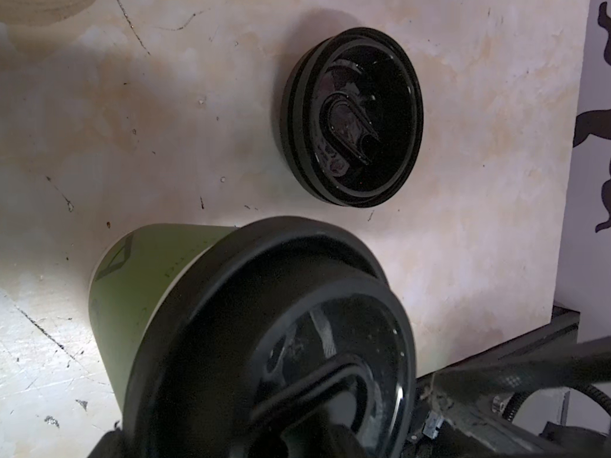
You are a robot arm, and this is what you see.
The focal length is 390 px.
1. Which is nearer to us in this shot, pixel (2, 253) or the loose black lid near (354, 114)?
Pixel (2, 253)
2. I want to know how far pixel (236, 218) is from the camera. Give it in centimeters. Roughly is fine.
22 centimeters
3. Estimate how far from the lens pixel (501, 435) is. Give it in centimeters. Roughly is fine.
17 centimeters
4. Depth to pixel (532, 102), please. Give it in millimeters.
451 millimeters
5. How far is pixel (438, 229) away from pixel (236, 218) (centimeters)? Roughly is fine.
20 centimeters
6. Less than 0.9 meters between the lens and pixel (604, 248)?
Yes
